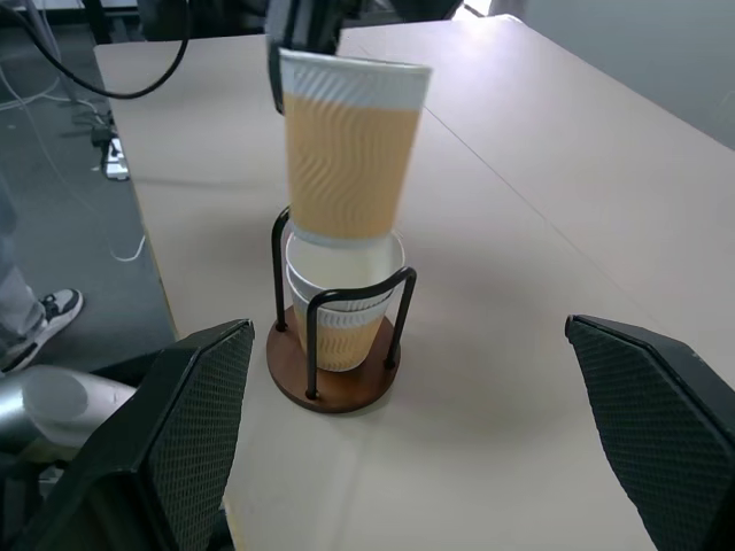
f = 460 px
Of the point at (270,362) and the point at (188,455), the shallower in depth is the point at (188,455).
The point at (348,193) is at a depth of 8 inches.
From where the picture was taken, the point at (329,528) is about 11 inches away.
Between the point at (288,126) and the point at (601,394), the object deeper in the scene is the point at (288,126).
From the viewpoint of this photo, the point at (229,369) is 3 inches away.
